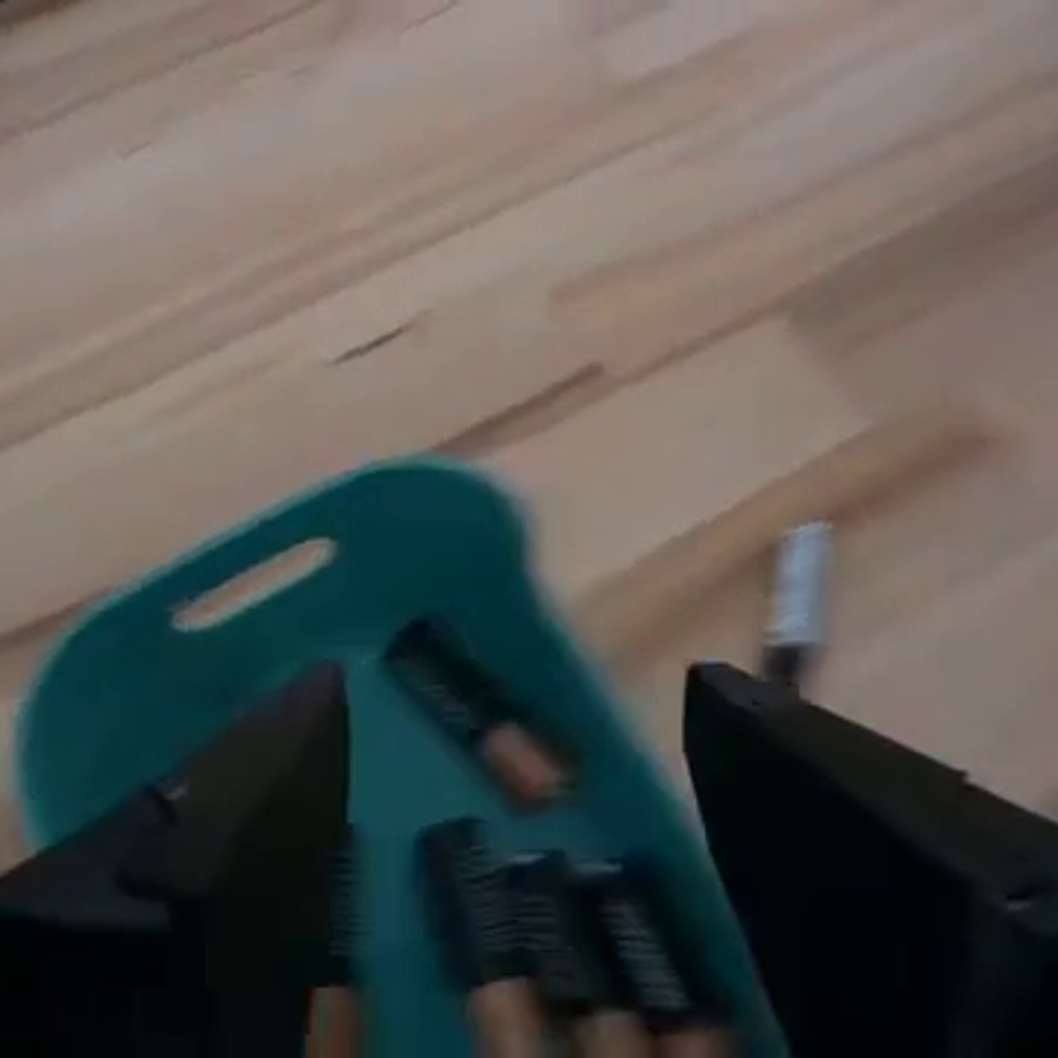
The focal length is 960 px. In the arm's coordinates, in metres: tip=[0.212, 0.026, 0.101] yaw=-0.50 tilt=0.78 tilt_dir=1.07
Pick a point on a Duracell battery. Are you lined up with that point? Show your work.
Duracell battery: pixel (439, 674)
Going straight down, the gripper lands at: (476, 830)
Offset right in the image ≈ -0.008 m
Offset up in the image ≈ 0.033 m
Image right, in the arm's axes = (cos(yaw), sin(yaw)) = (cos(-0.50), sin(-0.50)) = (0.878, -0.479)
Image up, in the arm's axes = (-sin(yaw), cos(yaw)) = (0.479, 0.878)
Move = offset right × image right + offset up × image up = -0.008 × (0.878, -0.479) + 0.033 × (0.479, 0.878) = (0.009, 0.033) m
New position = tip + move = (0.212, 0.026) + (0.009, 0.033) = (0.221, 0.059) m
Length of the move = √(0.009² + 0.033²) = 0.034 m
Lined up (within 0.02 m)? 0.034 ≥ 0.02, so no
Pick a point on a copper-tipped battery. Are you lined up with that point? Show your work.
Copper-tipped battery: pixel (571, 965)
Going straight down, the gripper lands at: (476, 830)
Offset right in the image ≈ 0.018 m
Offset up in the image ≈ -0.027 m
Image right, in the arm's axes = (cos(yaw), sin(yaw)) = (cos(-0.50), sin(-0.50)) = (0.878, -0.479)
Image up, in the arm's axes = (-sin(yaw), cos(yaw)) = (0.479, 0.878)
Move = offset right × image right + offset up × image up = 0.018 × (0.878, -0.479) + (-0.027) × (0.479, 0.878) = (0.003, -0.032) m
New position = tip + move = (0.212, 0.026) + (0.003, -0.032) = (0.215, -0.006) m
Length of the move = √(0.003² + (-0.032)²) = 0.032 m
Lined up (within 0.02 m)? 0.032 ≥ 0.02, so no
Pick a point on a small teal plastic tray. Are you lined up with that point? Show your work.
Small teal plastic tray: pixel (145, 686)
Going straight down, the gripper lands at: (476, 830)
Offset right in the image ≈ -0.067 m
Offset up in the image ≈ 0.025 m
Image right, in the arm's axes = (cos(yaw), sin(yaw)) = (cos(-0.50), sin(-0.50)) = (0.878, -0.479)
Image up, in the arm's axes = (-sin(yaw), cos(yaw)) = (0.479, 0.878)
Move = offset right × image right + offset up × image up = -0.067 × (0.878, -0.479) + 0.025 × (0.479, 0.878) = (-0.047, 0.054) m
New position = tip + move = (0.212, 0.026) + (-0.047, 0.054) = (0.165, 0.080) m
Length of the move = √((-0.047)² + 0.054²) = 0.072 m
Lined up (within 0.02 m)? 0.072 ≥ 0.02, so no
